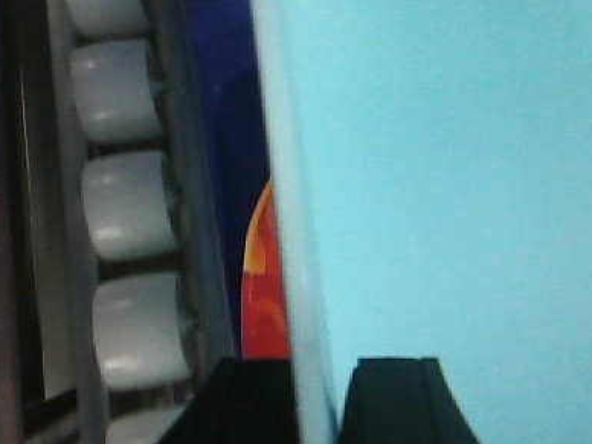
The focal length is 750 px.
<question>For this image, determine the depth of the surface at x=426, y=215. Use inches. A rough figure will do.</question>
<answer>About 8 inches</answer>
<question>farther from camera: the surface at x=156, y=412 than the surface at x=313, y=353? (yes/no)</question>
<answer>Yes</answer>
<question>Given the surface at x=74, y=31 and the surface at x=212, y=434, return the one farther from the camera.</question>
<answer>The surface at x=74, y=31</answer>
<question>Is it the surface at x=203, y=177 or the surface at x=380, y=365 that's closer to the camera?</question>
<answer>The surface at x=380, y=365</answer>
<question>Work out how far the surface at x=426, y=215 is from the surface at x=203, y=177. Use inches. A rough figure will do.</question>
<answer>About 3 inches</answer>
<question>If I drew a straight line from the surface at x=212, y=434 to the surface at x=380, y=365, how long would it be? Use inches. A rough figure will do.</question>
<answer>About 1 inch</answer>
